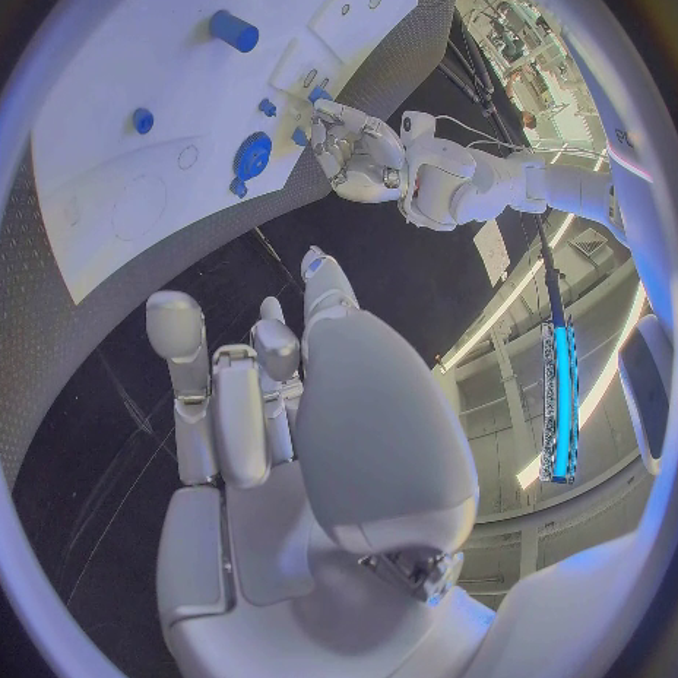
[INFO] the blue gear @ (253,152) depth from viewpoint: 20 cm
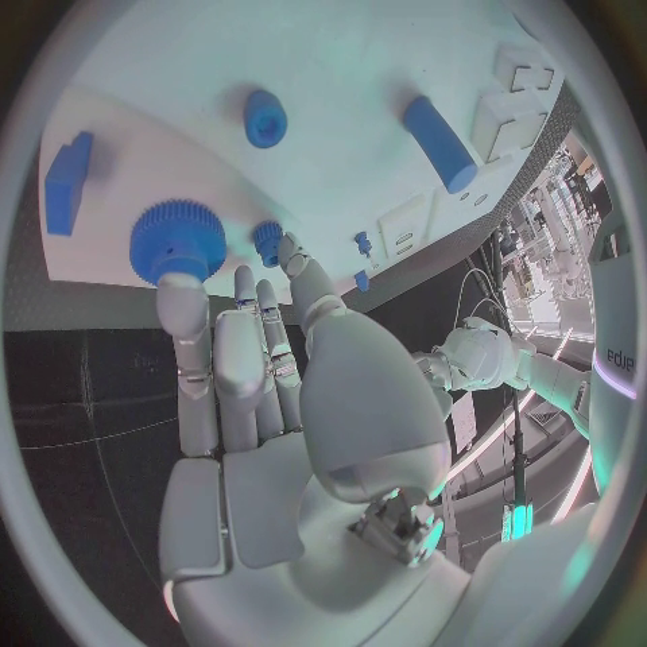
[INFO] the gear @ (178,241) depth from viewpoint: 8 cm
